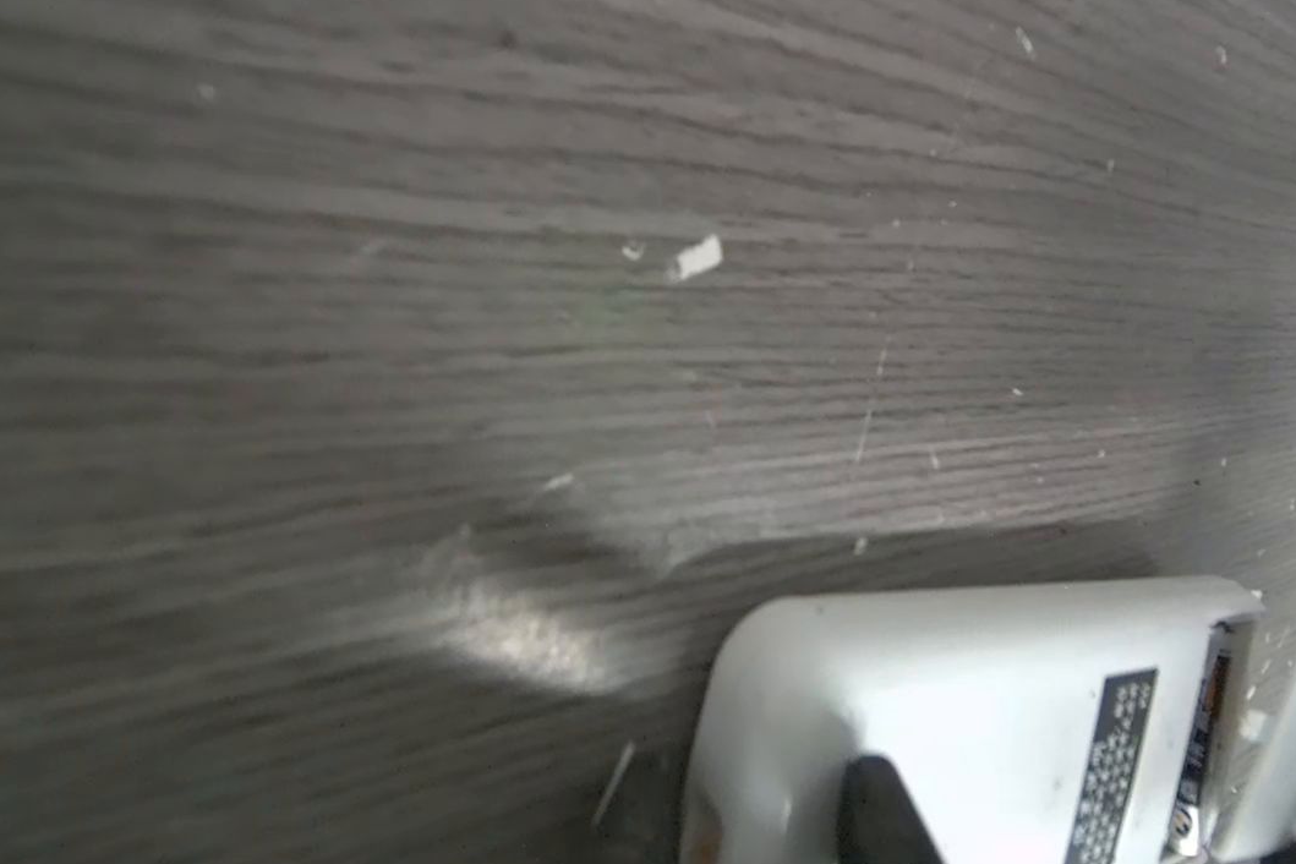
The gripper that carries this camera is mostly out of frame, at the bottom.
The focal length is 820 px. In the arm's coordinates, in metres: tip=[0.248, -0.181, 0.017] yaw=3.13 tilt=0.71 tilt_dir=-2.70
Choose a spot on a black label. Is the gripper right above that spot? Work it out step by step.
Black label: pixel (1126, 696)
Spot straight below the gripper: (739, 818)
Offset right in the image ≈ 0.066 m
Offset up in the image ≈ -0.005 m, after correcting for the viewing angle (in raw pixels, the point is above the landing spot)
Image right, in the arm's axes = (cos(yaw), sin(yaw)) = (cos(3.13), sin(3.13)) = (-1.000, 0.012)
Image up, in the arm's axes = (-sin(yaw), cos(yaw)) = (-0.012, -1.000)
Move = offset right · image right + offset up · image up = 0.066 · (-1.000, 0.012) + (-0.005) · (-0.012, -1.000) = (-0.066, 0.006) m
Target = tip + move = (0.248, -0.181) + (-0.066, 0.006) = (0.182, -0.175) m
Length of the move = √((-0.066)² + 0.006²) = 0.066 m
Lined up (within 0.02 m)? 0.066 ≥ 0.02, so no
